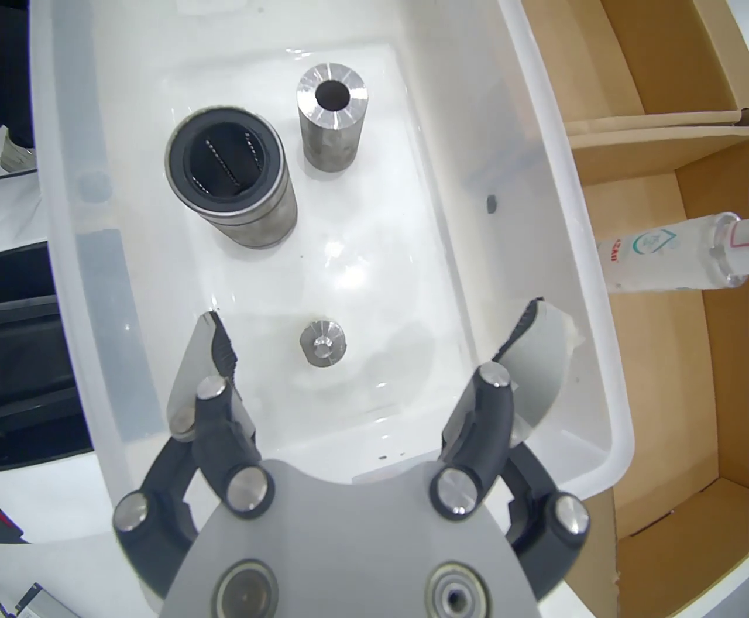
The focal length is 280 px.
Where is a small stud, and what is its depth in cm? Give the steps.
Pixel: (323, 343)
Endpoints: (315, 321), (331, 365)
Size in the image = √((331 - 315)² + (365 - 321)²) = 47 px
Actual size ≈ 2.4 cm
Distance = focal length · actual size / size in the image = 280 · 2.4 / 47 = 14.3 cm
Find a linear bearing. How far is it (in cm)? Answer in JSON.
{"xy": [230, 176], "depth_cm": 15.9}
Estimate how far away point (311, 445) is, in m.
0.19
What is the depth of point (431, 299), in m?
0.20
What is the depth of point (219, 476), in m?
0.06
